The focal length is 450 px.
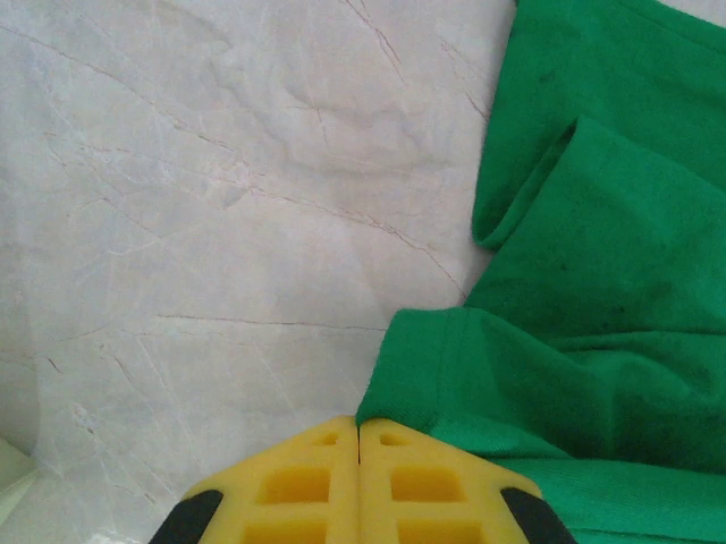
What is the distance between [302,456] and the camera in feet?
0.238

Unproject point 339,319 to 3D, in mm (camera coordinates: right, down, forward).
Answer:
(-6, 17, 170)

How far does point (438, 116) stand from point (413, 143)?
0.051ft

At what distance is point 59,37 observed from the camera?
16.6cm

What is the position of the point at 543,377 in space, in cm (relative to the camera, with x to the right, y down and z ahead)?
(6.5, 3.6, 15.5)

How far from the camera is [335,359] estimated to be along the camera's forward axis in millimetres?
168

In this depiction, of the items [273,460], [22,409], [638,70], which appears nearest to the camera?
[273,460]

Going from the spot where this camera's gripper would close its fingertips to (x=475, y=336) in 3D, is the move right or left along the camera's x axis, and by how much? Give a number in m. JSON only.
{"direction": "right", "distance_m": 0.040}

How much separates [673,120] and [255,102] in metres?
0.176

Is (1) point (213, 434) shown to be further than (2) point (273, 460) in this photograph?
Yes

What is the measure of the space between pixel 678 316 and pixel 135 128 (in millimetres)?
222

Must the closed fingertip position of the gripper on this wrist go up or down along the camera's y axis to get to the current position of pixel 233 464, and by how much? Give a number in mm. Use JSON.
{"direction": "down", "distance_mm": 35}

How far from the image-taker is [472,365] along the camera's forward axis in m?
0.145

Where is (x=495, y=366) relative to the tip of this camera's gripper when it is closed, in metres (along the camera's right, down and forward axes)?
(0.047, -0.003, 0.061)

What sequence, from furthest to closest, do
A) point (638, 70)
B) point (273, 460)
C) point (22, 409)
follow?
point (638, 70) → point (22, 409) → point (273, 460)

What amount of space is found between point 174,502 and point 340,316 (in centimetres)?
9.0

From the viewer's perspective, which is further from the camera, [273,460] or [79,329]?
[79,329]

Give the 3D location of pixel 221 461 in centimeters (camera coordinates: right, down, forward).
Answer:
(-4.9, 6.9, 16.2)

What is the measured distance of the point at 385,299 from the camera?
0.172 meters

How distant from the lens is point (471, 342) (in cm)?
14.9

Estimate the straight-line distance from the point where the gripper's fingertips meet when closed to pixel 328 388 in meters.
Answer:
0.076

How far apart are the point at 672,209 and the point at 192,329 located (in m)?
0.192

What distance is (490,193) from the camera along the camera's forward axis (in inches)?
6.99

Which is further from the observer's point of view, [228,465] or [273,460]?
[228,465]

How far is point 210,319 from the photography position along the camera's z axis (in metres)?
0.165

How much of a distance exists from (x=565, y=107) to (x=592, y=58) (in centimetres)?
2.7

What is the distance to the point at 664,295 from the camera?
0.568 ft
